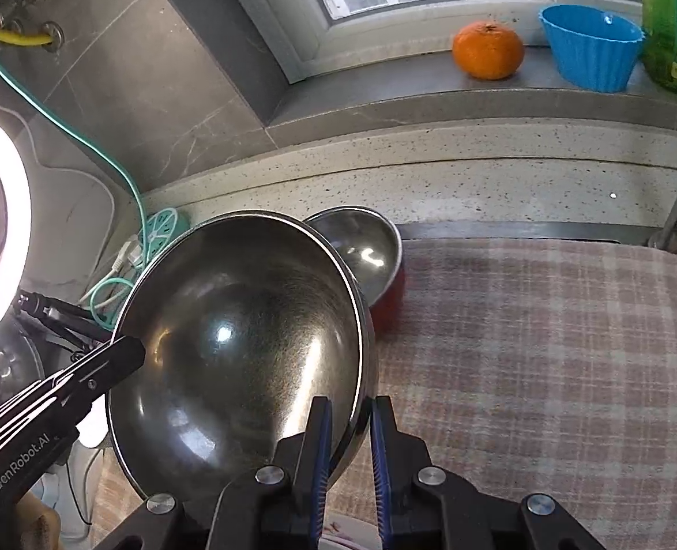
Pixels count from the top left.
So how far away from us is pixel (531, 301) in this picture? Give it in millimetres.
Its depth is about 237 mm.
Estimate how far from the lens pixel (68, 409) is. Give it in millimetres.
Roughly 103 mm.
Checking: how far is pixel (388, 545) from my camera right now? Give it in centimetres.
Approximately 5.8 cm.
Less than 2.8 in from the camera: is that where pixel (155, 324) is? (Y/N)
N
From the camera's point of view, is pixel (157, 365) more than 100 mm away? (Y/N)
Y
